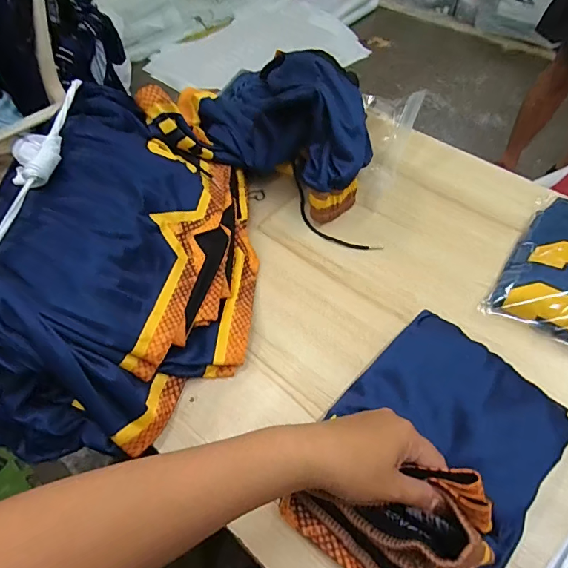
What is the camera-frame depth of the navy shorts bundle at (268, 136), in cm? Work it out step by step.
Opposite edges: (187, 112), (364, 112)
True span across the line of sight ~ 25.3 cm
Span in the image = 364 - 187 = 177 px
Focal length ~ 430 px
Distance from the camera = focal length * true span / span in the image = 430 * 25.3 / 177 = 61.5 cm
